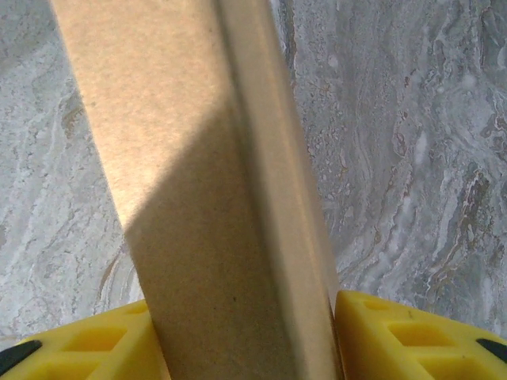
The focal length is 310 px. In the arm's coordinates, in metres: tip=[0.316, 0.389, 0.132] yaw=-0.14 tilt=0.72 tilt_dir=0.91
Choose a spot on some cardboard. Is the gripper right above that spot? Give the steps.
Cardboard: at (184, 78)
Where the gripper would land: (258, 307)
Offset right in the image ≈ -0.029 m
Offset up in the image ≈ 0.051 m
Image right, in the arm's axes = (cos(yaw), sin(yaw)) = (cos(-0.14), sin(-0.14)) = (0.990, -0.140)
Image up, in the arm's axes = (-sin(yaw), cos(yaw)) = (0.140, 0.990)
Move = offset right · image right + offset up · image up = -0.029 · (0.990, -0.140) + 0.051 · (0.140, 0.990) = (-0.022, 0.055) m
Target = tip + move = (0.316, 0.389) + (-0.022, 0.055) = (0.294, 0.444) m
Distance to move = √((-0.022)² + 0.055²) = 0.059 m
Lined up (within 0.02 m)? 0.059 ≥ 0.02, so no
